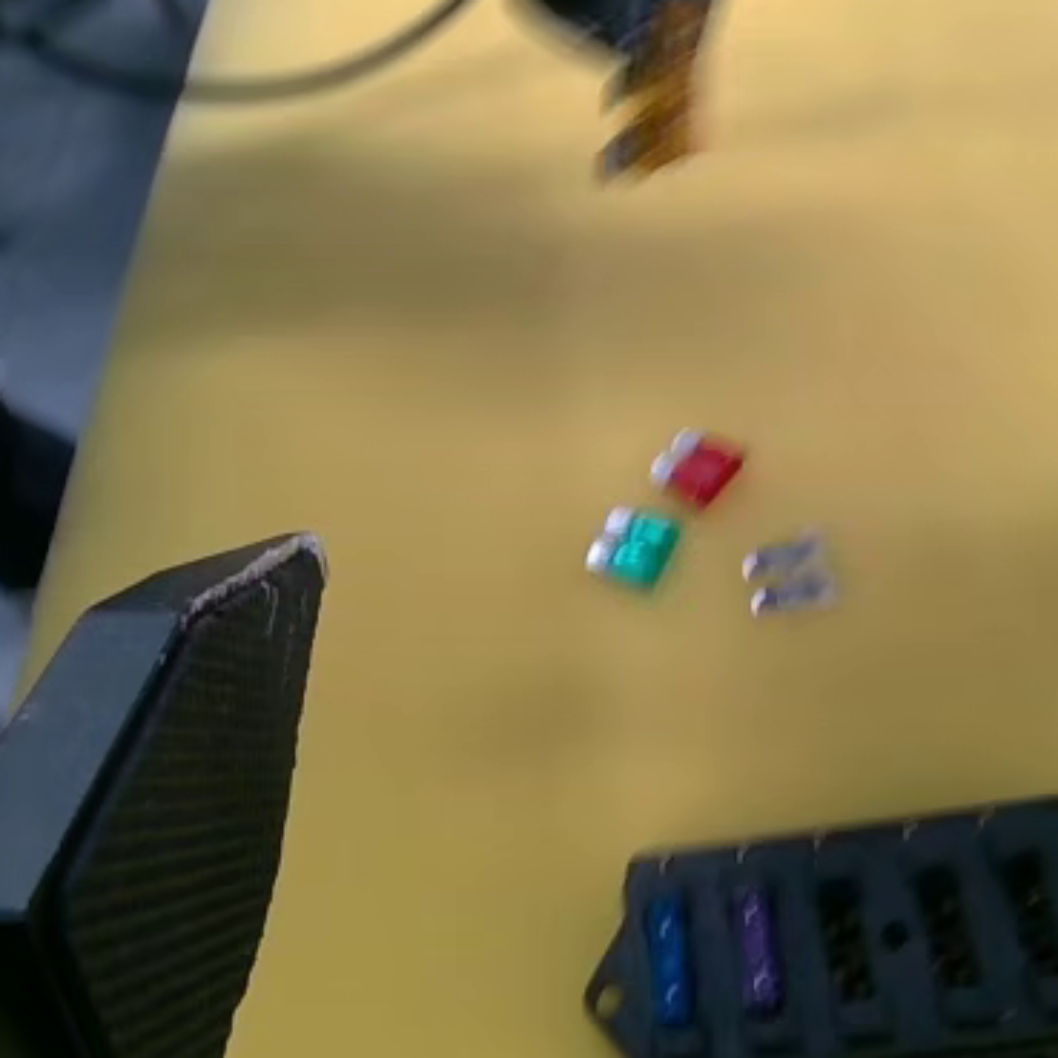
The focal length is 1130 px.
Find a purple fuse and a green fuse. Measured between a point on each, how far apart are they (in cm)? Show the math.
Purple fuse: at (761, 973), depth ≈ 18.4 cm
Green fuse: at (635, 546), depth ≈ 26.2 cm
Difference across the image ≈ 6.7 cm
Depth difference = 26.2 − 18.4 = 7.8 cm
Total distance = √(difference across the image² + depth difference²) = √(6.7² + 7.8²) = 10.3 cm
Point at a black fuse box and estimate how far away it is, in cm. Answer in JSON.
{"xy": [984, 959], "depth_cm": 18.4}
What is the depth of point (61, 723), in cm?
6.5
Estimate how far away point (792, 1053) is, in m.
0.177
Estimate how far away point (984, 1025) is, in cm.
17.8
